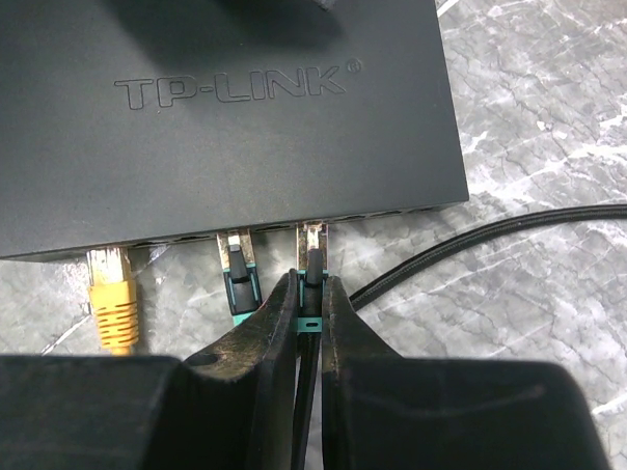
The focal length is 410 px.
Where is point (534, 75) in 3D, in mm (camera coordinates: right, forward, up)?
(102, 184, 74)

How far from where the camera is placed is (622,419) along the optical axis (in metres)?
0.172

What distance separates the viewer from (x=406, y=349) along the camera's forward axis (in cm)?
16.5

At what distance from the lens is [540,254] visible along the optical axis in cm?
17.6

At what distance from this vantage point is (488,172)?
0.579 feet

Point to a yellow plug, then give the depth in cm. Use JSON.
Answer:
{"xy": [113, 288], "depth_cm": 13.8}

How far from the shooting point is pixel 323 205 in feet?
0.462

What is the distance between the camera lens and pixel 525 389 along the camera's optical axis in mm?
32

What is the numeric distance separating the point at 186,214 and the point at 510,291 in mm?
135

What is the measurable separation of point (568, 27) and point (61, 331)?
25.5 centimetres

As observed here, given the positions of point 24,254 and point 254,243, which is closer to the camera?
point 24,254

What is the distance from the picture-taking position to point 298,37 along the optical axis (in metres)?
0.144

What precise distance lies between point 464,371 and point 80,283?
15.6cm

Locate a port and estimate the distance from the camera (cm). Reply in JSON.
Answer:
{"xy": [311, 220], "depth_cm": 14.1}

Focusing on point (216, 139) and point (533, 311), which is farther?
point (533, 311)

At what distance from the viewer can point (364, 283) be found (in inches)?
6.50

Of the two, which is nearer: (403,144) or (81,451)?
(81,451)

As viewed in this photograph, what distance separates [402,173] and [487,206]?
0.054 meters

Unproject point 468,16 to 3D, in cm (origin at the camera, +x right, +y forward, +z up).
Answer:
(7.1, 18.3, 10.0)
